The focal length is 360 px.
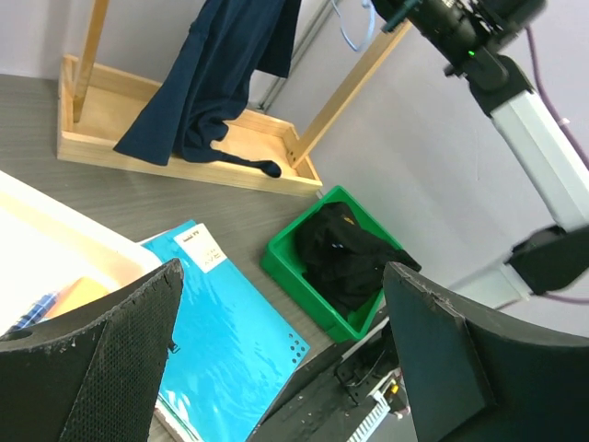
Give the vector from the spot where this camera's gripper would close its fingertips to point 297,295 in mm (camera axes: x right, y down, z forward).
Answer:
(8, 119, 537)

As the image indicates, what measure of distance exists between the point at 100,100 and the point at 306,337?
626 millimetres

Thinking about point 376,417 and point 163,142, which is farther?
point 376,417

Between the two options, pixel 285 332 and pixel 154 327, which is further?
pixel 285 332

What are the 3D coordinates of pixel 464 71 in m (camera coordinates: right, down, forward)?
(0.219, -0.196, 0.464)

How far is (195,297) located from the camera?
1.829 ft

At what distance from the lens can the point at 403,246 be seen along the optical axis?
959mm

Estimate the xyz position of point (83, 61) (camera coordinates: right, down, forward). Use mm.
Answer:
(-344, -262, 579)

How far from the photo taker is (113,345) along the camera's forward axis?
89mm

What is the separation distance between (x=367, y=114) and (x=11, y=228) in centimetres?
86.0

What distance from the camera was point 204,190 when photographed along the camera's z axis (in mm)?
749

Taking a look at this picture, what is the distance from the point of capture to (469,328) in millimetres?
82

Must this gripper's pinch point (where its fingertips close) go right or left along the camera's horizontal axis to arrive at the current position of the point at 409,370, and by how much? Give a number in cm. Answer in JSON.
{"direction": "right", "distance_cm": 4.1}

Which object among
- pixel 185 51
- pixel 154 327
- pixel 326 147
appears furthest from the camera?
pixel 326 147

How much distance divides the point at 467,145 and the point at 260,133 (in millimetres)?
529

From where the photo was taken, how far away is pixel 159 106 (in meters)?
0.464

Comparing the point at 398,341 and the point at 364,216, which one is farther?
the point at 364,216

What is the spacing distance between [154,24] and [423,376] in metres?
0.848

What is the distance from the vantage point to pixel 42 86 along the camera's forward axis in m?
0.676

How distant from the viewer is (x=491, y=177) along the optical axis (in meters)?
0.797

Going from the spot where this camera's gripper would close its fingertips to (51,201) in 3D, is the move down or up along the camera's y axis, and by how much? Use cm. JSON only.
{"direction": "up", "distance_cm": 3.4}

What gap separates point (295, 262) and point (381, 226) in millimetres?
304

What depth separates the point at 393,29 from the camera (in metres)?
0.475

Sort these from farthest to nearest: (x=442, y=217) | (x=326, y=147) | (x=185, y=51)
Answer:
(x=326, y=147)
(x=442, y=217)
(x=185, y=51)

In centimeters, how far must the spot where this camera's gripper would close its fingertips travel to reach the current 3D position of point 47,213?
20.8

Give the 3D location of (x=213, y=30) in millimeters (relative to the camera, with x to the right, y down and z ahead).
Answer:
(-106, -250, 466)

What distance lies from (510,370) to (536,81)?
84.4 centimetres
